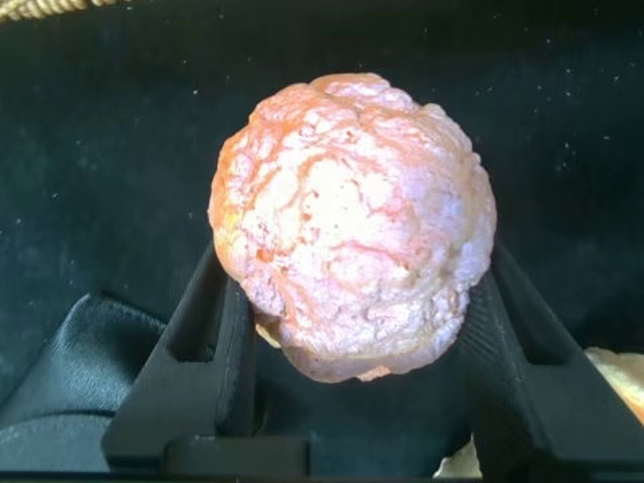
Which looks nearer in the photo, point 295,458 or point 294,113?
point 295,458

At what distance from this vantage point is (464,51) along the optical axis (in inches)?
4.44

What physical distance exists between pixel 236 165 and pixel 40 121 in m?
0.073

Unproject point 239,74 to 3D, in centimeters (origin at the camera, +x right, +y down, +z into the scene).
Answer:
(-2.2, -4.4, 11.6)

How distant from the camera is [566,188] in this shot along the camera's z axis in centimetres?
12.5

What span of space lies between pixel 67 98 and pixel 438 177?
0.103 m

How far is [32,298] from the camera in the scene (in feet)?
0.464

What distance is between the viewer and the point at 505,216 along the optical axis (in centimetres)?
12.9

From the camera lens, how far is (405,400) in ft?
0.510

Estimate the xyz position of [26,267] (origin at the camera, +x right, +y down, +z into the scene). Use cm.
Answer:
(-9.5, 0.8, 13.8)

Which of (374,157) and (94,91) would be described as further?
(94,91)

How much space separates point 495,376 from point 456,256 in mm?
23

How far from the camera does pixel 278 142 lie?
84mm

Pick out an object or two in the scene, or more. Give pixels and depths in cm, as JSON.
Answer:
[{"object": "bumpy pastry", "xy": [353, 220], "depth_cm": 7.6}]

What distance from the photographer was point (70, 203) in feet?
0.425

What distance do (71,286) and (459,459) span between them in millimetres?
148

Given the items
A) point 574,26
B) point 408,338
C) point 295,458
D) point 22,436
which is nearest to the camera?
point 295,458

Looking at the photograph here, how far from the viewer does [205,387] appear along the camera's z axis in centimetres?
7.2
